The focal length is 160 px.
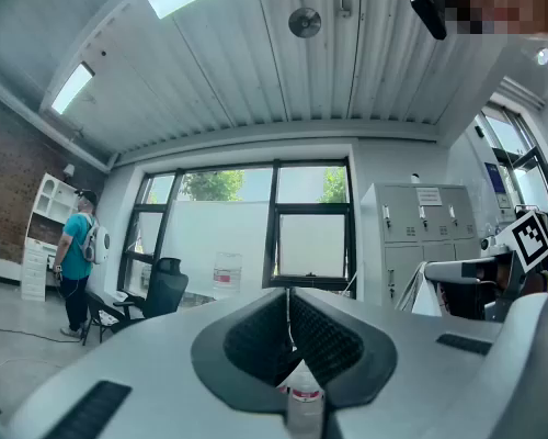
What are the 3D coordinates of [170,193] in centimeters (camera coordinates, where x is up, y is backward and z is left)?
(44.1, -272.8, 186.5)

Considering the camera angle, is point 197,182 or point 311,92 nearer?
point 311,92

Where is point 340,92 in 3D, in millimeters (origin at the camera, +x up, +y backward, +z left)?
(1498, -1549, -762)

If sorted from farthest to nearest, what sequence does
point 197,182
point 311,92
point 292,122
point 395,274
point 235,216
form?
point 197,182 → point 235,216 → point 292,122 → point 311,92 → point 395,274

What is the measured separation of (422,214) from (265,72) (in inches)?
82.00

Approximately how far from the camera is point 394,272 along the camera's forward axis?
1.022m

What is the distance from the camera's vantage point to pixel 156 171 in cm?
311.8

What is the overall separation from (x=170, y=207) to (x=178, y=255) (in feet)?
2.785

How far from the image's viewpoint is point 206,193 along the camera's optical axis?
2.669 meters

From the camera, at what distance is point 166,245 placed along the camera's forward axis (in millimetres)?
2580

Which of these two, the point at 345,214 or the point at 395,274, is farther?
the point at 345,214

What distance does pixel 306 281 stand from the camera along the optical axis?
1.864m

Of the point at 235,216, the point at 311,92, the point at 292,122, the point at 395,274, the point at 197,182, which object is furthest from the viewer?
the point at 197,182

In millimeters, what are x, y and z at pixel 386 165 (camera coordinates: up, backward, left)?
(667, -1722, -1389)

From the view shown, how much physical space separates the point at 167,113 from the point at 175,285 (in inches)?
93.04

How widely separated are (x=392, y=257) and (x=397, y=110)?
6.428 feet

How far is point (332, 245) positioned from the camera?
2.049 metres

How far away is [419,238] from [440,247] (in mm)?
211

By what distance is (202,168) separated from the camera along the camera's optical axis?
2791 mm

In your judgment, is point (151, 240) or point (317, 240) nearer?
point (317, 240)

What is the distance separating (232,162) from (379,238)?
237.7cm

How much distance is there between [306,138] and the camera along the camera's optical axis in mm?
2062

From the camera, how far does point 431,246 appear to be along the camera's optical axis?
3.224 ft
